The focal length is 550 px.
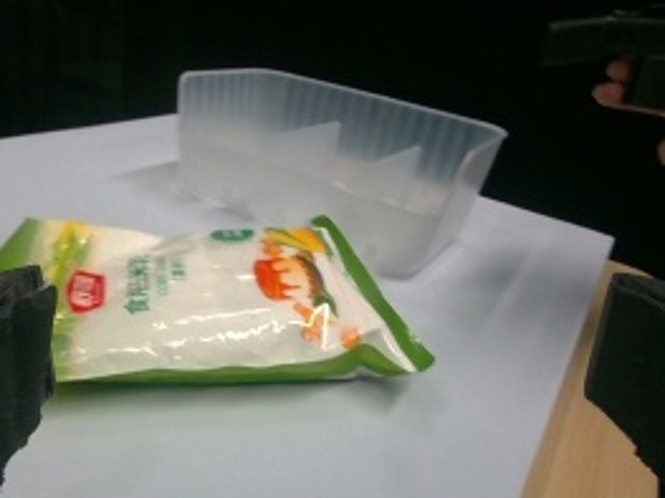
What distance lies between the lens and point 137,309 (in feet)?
0.787

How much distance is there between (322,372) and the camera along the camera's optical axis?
25.1cm

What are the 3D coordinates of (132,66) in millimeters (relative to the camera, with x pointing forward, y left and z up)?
(1581, 591, 538)

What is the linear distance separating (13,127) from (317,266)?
2480 mm

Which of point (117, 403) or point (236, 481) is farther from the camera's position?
point (117, 403)

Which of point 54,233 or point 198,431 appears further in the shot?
point 54,233

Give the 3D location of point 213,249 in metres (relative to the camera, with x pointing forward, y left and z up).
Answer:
(0.299, 0.066, 0.000)

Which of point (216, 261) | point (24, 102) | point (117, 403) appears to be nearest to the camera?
point (117, 403)

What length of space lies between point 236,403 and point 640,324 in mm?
193

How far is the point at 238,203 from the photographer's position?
42.1 centimetres

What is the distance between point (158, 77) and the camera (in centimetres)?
156.3

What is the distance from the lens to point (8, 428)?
0.070 m

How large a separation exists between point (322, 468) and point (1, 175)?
14.03 inches

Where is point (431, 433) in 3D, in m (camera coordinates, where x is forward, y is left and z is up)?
(0.250, -0.044, -0.083)

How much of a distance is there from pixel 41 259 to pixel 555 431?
0.285 metres

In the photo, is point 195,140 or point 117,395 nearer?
point 117,395

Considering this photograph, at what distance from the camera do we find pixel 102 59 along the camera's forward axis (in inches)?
99.37

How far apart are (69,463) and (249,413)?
76 millimetres

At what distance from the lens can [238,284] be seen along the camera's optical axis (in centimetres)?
27.0

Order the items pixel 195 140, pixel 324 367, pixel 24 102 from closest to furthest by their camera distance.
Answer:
pixel 324 367, pixel 195 140, pixel 24 102

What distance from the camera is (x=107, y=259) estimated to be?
29.1 centimetres

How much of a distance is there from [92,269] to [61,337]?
65 mm

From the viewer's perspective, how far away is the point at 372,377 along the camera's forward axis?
278mm
